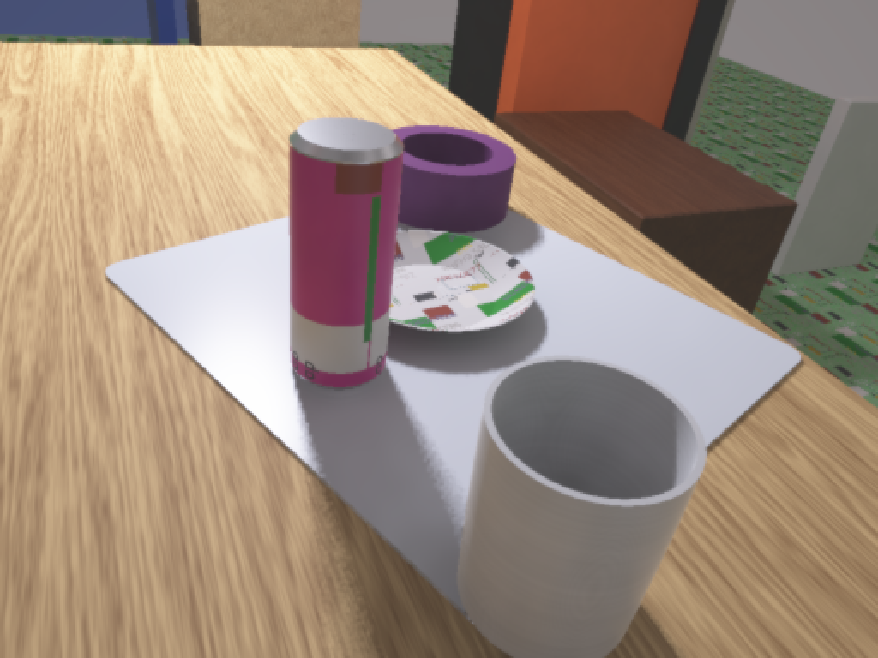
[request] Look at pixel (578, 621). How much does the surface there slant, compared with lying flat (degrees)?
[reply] 88
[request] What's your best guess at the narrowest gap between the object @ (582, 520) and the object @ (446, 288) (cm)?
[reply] 12.5
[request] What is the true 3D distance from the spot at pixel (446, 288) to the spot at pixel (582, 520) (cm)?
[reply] 28.1
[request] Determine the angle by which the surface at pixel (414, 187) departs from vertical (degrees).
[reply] 0
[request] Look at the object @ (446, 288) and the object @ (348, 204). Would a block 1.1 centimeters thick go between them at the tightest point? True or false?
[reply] false
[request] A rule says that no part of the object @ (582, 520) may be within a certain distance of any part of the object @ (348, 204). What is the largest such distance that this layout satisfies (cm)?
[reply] 10.6
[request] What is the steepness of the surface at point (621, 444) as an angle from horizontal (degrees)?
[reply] 89
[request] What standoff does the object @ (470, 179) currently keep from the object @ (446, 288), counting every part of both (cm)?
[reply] 3.4
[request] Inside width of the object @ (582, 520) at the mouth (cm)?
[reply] 7.1
